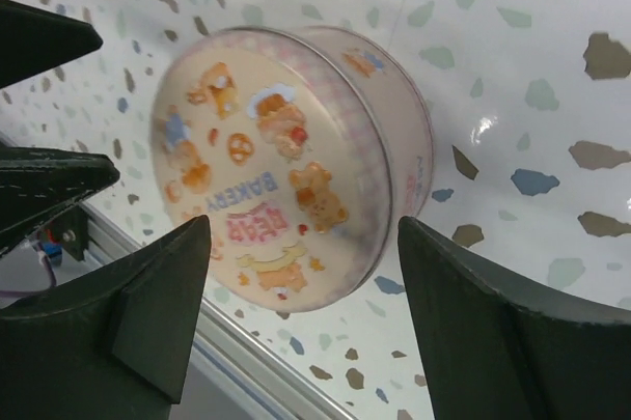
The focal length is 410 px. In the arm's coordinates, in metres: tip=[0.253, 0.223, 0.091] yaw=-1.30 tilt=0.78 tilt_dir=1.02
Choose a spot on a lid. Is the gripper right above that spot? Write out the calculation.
Lid: at (268, 147)
Spot straight below the gripper: (325, 211)
Error right in the picture: about -0.028 m
Error up in the picture: about 0.022 m
Picture right, in the arm's axes = (cos(yaw), sin(yaw)) = (cos(-1.30), sin(-1.30)) = (0.267, -0.964)
Picture up, in the arm's axes = (-sin(yaw), cos(yaw)) = (0.964, 0.267)
Move = error right * picture right + error up * picture up = -0.028 * (0.267, -0.964) + 0.022 * (0.964, 0.267) = (0.014, 0.033) m
Target = tip + move = (0.253, 0.223) + (0.014, 0.033) = (0.267, 0.256) m
Distance to move = sqrt(0.014^2 + 0.033^2) = 0.036 m
Lined up (within 0.02 m)? 0.036 >= 0.02, so no
